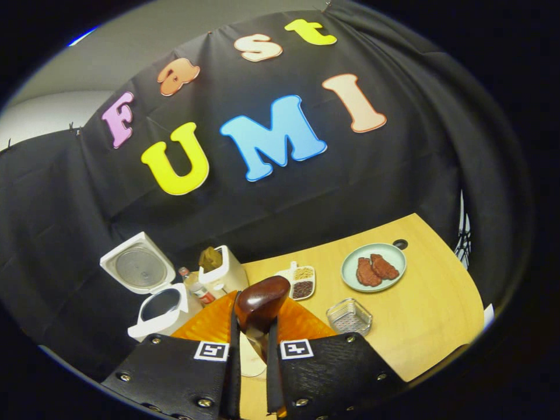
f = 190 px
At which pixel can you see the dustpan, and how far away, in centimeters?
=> I'd need a view that shows the dustpan, and this one doesn't.
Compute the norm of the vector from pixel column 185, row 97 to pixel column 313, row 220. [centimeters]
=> 82.2 cm
